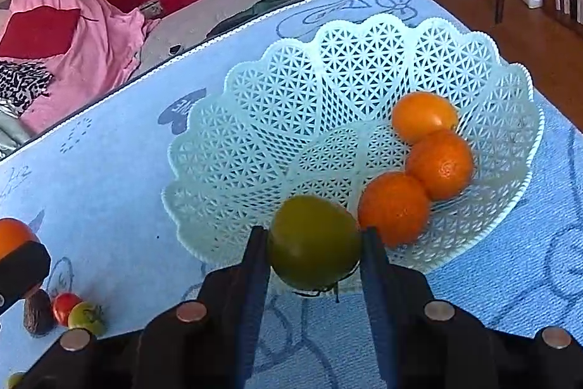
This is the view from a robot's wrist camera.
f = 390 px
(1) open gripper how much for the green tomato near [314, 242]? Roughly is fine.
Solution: approximately 3 centimeters
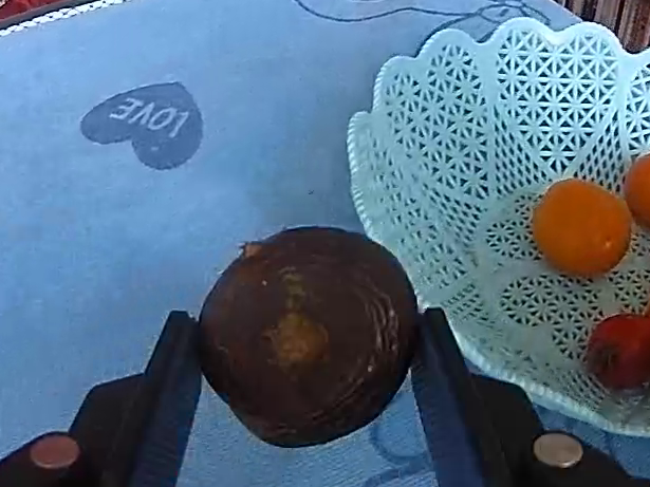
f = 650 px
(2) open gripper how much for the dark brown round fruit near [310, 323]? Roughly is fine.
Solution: approximately 4 centimeters
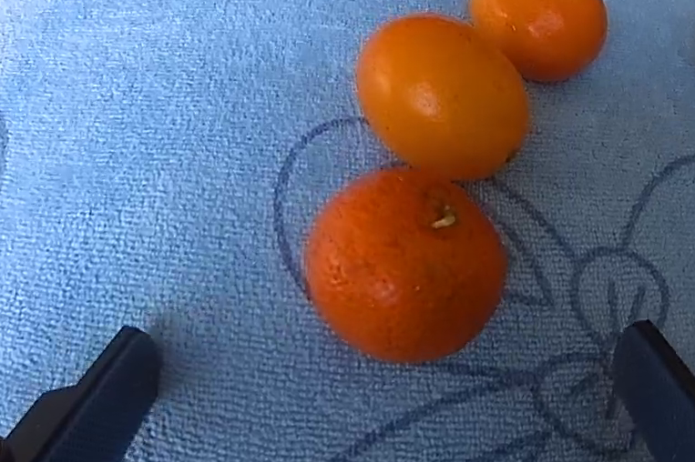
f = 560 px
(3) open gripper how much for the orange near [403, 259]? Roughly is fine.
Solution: approximately 4 centimeters
